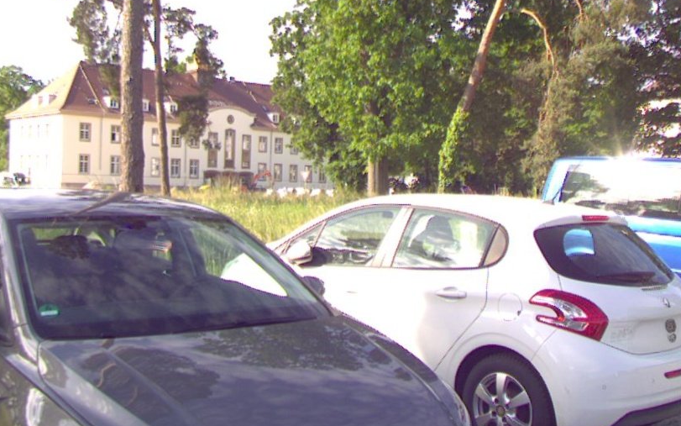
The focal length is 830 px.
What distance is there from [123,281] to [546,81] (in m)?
36.1

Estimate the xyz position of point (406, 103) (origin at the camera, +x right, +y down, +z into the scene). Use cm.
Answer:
(362, -589, 4667)

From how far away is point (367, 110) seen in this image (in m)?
42.1

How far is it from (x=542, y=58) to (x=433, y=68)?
252 inches

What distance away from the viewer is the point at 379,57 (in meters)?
39.0

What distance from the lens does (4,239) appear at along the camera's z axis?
3.39 metres

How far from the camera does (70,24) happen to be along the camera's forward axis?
160 ft

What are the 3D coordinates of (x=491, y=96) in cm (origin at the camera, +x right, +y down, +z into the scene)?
(724, -542, 4065)

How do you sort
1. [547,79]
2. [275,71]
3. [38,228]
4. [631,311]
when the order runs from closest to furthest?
1. [38,228]
2. [631,311]
3. [547,79]
4. [275,71]

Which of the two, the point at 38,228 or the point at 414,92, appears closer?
the point at 38,228

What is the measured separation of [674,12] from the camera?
5183 cm

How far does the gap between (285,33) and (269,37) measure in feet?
4.67

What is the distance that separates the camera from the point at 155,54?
49932 millimetres

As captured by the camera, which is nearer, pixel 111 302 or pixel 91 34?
pixel 111 302

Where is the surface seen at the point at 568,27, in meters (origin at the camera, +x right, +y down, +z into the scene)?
(10.53, -8.29, 39.16)

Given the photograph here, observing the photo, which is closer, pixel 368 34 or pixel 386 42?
pixel 368 34

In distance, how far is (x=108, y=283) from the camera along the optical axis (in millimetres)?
4389

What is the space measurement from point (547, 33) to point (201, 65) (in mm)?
23085

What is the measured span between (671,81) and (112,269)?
47.4m

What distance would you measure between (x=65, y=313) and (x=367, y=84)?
3577 cm

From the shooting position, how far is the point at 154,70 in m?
49.9

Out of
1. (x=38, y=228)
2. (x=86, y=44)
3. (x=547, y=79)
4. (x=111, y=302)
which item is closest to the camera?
(x=38, y=228)

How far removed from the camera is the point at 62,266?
5.06 m
